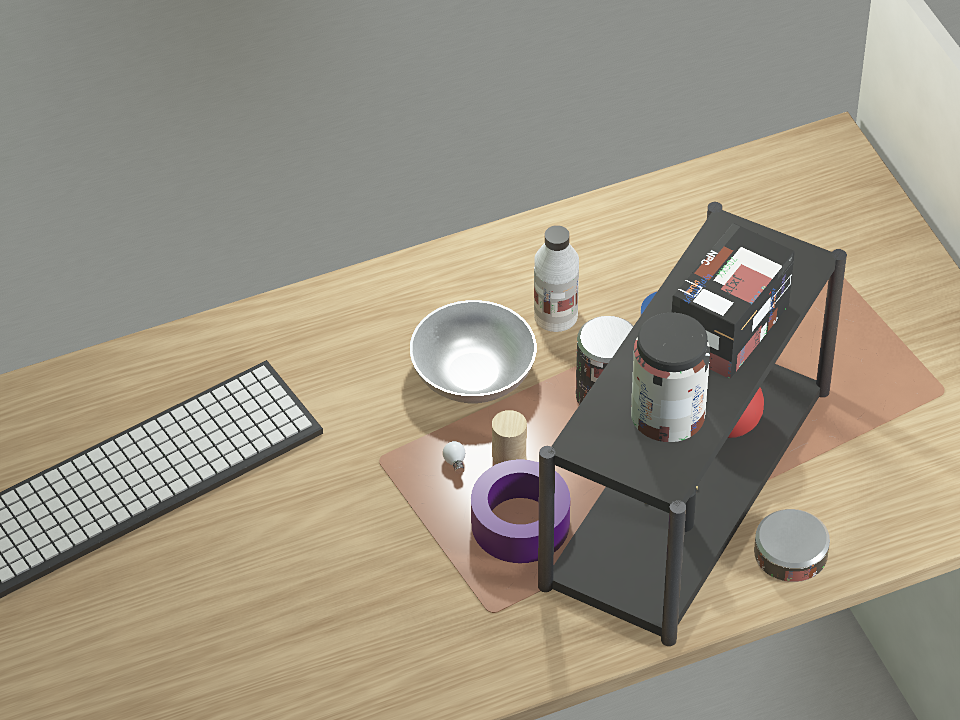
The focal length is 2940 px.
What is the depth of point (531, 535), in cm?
335.7
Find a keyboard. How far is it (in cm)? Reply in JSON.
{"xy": [147, 472], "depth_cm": 346.4}
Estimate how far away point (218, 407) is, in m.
3.528
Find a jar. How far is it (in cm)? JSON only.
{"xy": [670, 377], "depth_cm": 310.4}
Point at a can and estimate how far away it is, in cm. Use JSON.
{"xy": [791, 545], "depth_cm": 336.3}
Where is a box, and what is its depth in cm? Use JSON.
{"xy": [737, 294], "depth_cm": 320.8}
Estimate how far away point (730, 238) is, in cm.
326.2
